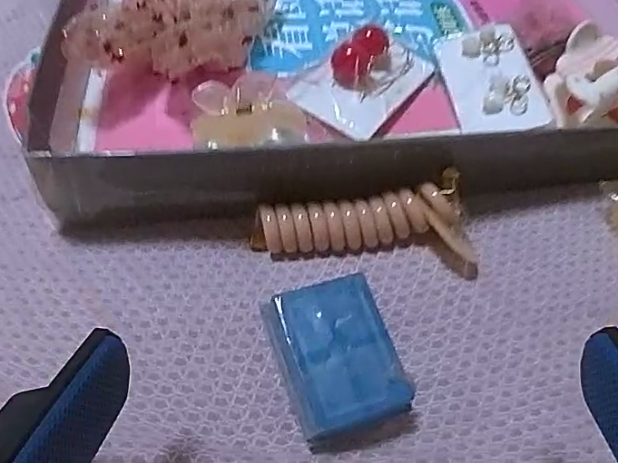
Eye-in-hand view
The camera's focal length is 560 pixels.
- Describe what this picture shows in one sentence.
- A small blue block-like object and a coiled beige hair clip or cord lie on a pale, textured cloth between two dark blue gripper fingers, in front of a tray holding hair accessories and earrings.
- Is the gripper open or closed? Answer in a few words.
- It is open.
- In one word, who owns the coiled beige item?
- Unknown
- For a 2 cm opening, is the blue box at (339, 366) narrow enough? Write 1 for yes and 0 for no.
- 0
